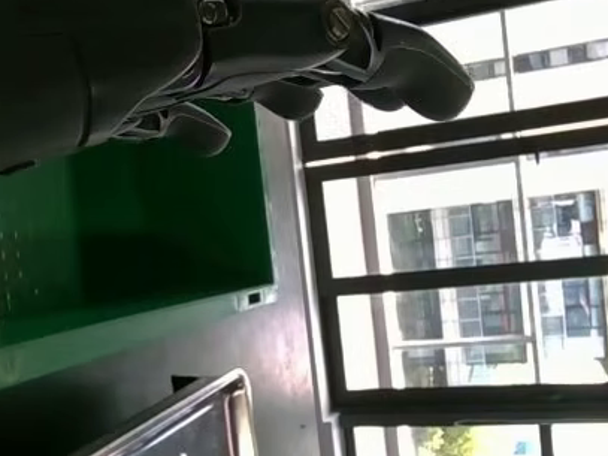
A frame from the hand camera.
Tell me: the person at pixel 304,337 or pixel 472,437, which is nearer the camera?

Not in frame

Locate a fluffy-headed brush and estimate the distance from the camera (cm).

Can't see any fluffy-headed brush

